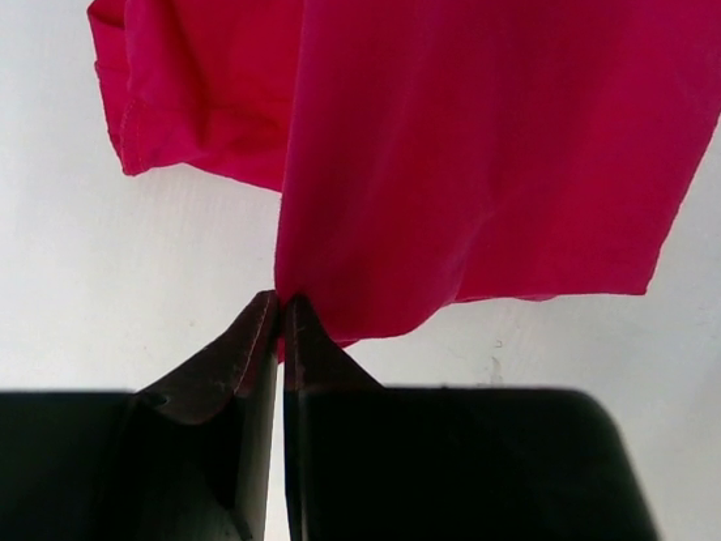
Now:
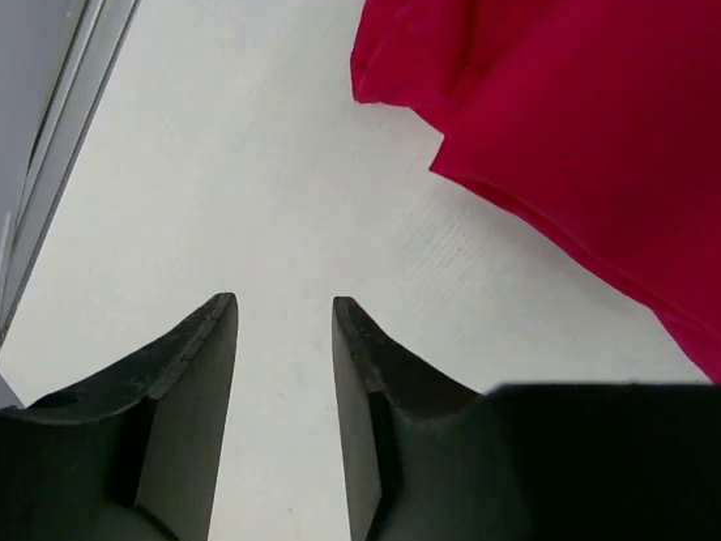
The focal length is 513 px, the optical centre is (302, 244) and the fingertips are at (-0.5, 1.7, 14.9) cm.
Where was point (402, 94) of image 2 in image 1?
[167, 154]
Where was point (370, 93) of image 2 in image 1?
[135, 163]
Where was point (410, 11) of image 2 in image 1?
[136, 78]
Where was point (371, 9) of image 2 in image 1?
[106, 87]
